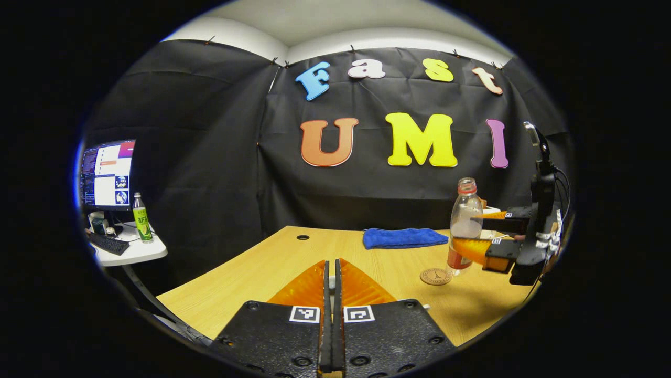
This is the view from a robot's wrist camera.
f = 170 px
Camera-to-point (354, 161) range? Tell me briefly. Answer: 80.9 cm, roughly.
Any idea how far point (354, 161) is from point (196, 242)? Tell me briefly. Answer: It comes to 92.0 cm.
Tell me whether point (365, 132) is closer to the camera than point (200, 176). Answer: No.
